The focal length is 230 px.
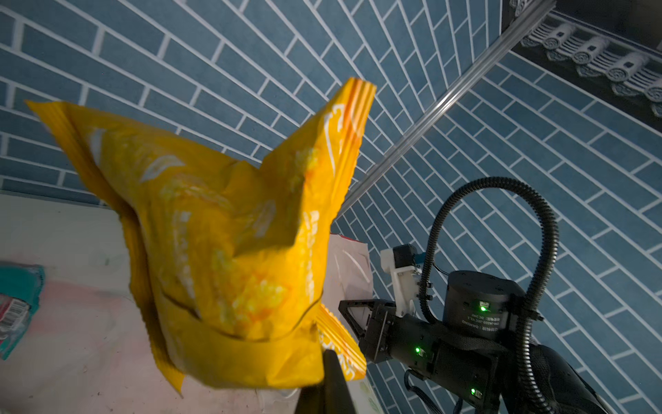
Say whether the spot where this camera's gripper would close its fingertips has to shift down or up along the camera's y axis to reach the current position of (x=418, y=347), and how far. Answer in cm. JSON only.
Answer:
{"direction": "down", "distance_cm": 7.6}

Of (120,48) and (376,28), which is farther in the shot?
(376,28)

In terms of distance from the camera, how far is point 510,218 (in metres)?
0.58

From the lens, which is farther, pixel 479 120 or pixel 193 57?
pixel 479 120

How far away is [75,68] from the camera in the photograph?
1.029 ft

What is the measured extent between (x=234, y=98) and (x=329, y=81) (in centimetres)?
19.9

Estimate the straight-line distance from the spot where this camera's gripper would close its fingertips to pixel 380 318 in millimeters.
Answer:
213

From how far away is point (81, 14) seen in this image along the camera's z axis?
0.28 metres

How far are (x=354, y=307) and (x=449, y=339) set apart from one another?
0.14 m

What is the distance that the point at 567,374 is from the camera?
21.6 centimetres

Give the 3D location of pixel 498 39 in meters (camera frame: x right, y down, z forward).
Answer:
(0.467, -0.464, 0.616)

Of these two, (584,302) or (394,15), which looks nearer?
(394,15)

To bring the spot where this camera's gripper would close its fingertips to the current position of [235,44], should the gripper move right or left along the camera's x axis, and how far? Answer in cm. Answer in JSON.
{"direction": "left", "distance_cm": 13.8}

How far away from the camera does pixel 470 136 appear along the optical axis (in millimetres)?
656

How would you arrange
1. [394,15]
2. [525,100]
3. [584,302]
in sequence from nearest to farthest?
1. [394,15]
2. [584,302]
3. [525,100]

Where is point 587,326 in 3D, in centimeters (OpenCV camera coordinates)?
(55.4, 19.3, 48.3)

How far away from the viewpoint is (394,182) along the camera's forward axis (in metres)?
0.78

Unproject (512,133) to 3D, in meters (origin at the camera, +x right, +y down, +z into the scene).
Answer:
(0.491, -0.223, 0.596)

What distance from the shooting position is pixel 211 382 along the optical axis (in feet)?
0.24

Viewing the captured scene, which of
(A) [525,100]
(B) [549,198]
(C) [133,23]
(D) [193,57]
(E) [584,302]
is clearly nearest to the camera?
(C) [133,23]

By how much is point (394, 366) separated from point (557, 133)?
748 mm

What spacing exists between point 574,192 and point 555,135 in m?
0.13

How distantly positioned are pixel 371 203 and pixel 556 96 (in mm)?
519

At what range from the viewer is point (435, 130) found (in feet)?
2.35

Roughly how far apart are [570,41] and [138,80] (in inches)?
35.74

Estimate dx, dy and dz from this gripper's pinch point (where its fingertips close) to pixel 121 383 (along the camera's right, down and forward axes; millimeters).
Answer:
(-288, 159, 237)

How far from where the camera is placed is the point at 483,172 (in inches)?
24.62
